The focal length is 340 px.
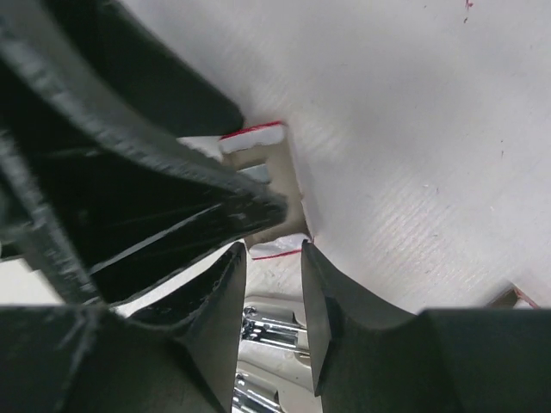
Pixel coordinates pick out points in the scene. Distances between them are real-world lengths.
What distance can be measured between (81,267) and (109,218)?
0.73 inches

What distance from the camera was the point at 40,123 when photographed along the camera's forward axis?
71 millimetres

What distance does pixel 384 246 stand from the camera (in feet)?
0.62

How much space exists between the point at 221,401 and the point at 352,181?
0.436 ft

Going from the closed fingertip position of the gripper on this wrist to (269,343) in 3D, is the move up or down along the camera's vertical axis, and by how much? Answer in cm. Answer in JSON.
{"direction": "down", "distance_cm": 6.7}

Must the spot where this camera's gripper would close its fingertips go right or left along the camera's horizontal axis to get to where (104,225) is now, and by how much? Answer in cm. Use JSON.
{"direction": "left", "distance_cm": 5.3}

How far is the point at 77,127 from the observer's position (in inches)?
2.93

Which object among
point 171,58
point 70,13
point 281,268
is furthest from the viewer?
point 281,268

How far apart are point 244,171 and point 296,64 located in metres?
0.07

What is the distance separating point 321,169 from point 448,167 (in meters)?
0.07

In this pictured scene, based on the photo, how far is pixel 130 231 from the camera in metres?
0.11

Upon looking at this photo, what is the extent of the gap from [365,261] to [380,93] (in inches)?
3.66

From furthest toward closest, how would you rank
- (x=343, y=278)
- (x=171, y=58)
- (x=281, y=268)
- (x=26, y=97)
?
(x=281, y=268) → (x=171, y=58) → (x=343, y=278) → (x=26, y=97)

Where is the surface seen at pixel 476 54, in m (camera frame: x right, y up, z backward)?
(0.097, 0.075, -0.161)

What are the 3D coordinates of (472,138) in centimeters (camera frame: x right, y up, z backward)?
(9.9, 3.6, -16.9)

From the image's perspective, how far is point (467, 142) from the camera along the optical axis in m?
0.17

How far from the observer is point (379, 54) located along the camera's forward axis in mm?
171

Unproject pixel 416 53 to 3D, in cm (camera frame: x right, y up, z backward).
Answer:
(7.0, 7.8, -16.7)

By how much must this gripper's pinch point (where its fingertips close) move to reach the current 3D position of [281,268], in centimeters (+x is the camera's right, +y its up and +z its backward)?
(0.4, -1.9, -5.6)

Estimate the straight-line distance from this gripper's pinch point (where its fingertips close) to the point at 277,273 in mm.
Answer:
61

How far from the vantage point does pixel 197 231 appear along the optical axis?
12.5 cm

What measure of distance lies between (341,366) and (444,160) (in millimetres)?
145

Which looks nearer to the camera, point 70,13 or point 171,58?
point 70,13

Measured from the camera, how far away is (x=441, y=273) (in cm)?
18.5

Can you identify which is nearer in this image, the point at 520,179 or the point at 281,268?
the point at 520,179

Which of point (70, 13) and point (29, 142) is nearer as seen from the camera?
point (29, 142)

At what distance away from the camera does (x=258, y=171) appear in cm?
19.5
